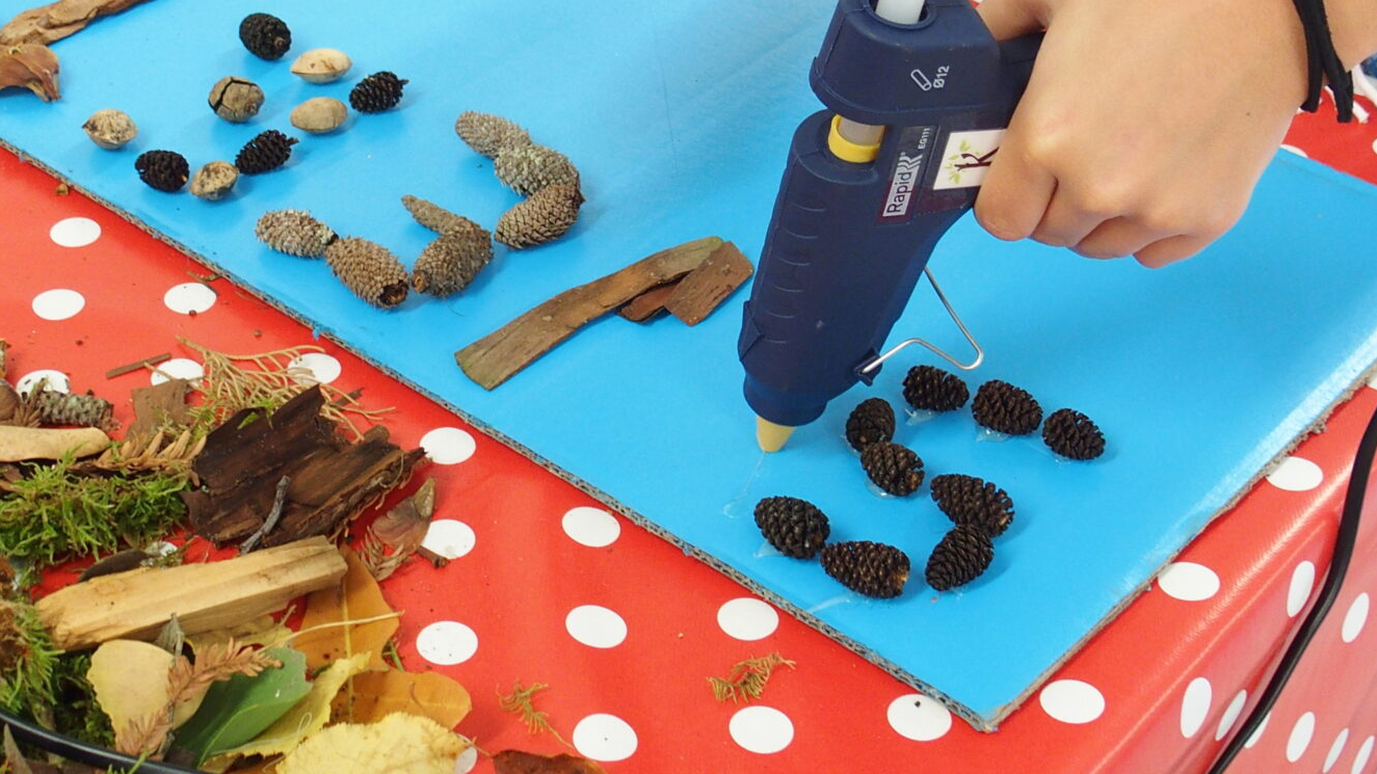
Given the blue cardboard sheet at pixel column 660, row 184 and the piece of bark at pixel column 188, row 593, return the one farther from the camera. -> the blue cardboard sheet
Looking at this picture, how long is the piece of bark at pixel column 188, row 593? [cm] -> 8.7 cm
